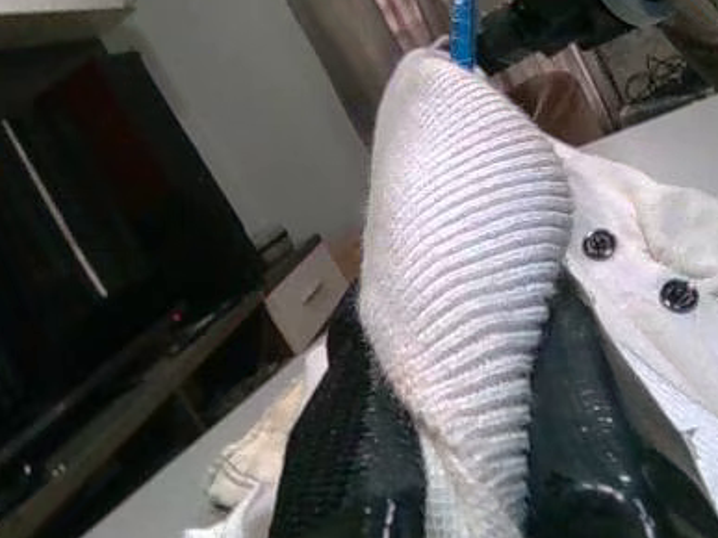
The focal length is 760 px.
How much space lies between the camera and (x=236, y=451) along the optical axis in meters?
0.633

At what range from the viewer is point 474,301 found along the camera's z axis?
6.3 cm

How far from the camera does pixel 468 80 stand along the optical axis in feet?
0.251

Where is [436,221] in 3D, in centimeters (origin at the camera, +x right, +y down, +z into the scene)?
(0.7, -0.4, 6.8)

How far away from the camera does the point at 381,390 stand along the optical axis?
0.204 ft

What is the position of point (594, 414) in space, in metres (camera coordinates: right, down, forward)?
(0.018, 0.011, 0.057)

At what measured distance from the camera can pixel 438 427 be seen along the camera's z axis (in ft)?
0.193

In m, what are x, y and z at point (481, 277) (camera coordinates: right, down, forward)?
(0.010, 0.001, 0.064)

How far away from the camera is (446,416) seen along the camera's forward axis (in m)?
0.059

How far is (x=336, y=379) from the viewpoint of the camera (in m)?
0.065

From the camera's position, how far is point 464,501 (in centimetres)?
5.7

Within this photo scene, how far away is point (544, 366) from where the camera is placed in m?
0.061
